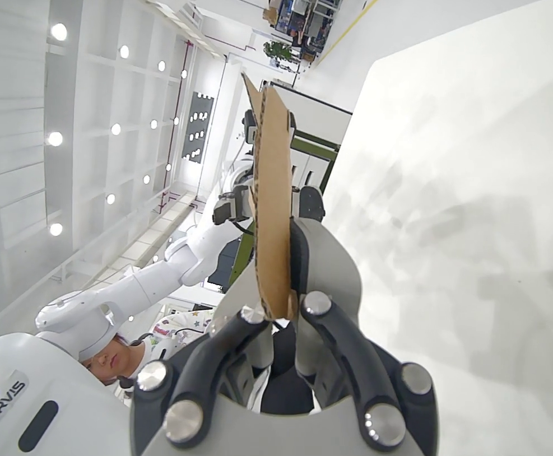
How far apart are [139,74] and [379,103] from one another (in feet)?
20.318

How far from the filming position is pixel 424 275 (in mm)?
264

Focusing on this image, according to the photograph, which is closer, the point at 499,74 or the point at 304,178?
the point at 499,74

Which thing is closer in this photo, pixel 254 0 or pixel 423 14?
pixel 423 14

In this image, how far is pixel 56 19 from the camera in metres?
3.598

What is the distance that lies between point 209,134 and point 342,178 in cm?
625.1

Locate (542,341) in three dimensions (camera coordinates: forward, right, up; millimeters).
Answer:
(139, 162, -69)

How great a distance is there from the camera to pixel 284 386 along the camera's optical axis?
0.825m

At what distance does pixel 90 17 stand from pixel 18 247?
3.639 m

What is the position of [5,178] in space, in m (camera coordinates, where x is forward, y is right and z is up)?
(3.770, -3.847, 0.701)

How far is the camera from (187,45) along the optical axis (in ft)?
19.781

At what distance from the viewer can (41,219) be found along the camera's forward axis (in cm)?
442.3

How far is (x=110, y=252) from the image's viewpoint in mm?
5920

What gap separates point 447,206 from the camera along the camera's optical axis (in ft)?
0.830

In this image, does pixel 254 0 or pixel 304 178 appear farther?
pixel 254 0

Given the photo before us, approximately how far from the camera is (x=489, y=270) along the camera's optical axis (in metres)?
0.188

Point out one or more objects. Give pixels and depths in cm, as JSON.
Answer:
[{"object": "carton", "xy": [272, 176], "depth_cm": 10.6}]

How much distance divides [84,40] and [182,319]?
4.974 meters
